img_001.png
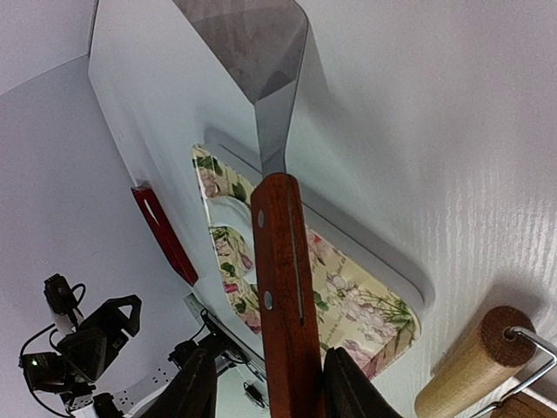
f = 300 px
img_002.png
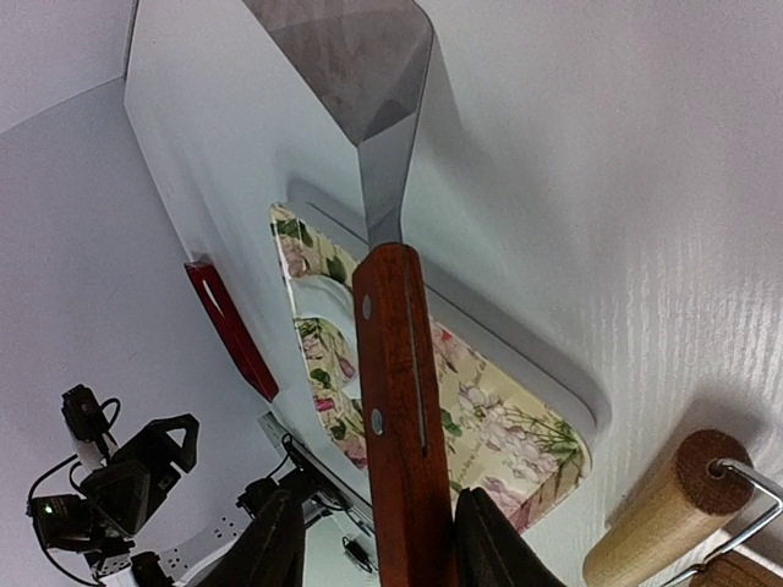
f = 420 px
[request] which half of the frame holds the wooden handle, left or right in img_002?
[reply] Right.
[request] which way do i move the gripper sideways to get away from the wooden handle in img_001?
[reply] Left.
